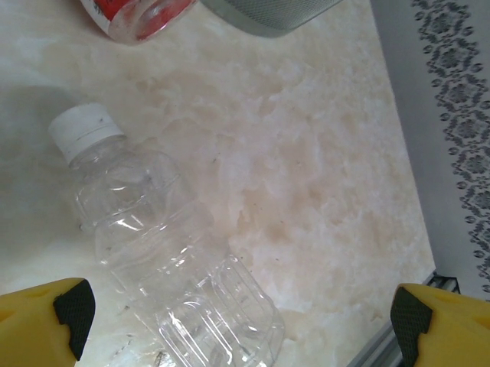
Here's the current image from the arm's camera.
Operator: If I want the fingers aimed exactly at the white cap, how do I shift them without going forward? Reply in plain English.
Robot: I'd say 3.0 in left and 1.4 in up.
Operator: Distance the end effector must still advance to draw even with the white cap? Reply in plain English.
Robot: 2.9 in ahead.
